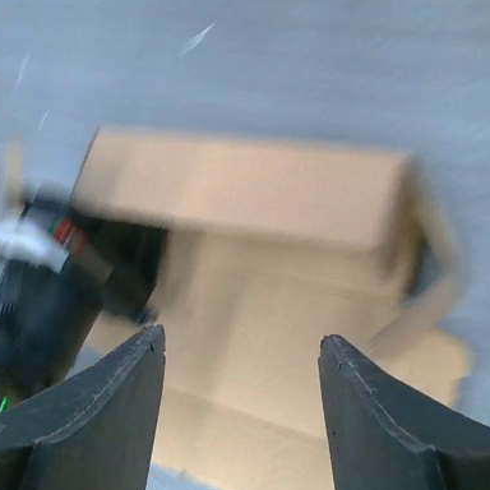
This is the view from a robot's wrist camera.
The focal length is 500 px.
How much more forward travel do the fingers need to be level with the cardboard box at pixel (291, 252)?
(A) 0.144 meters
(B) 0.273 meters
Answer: (A)
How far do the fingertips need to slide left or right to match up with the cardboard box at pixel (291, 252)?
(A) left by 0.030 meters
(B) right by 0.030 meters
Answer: (B)
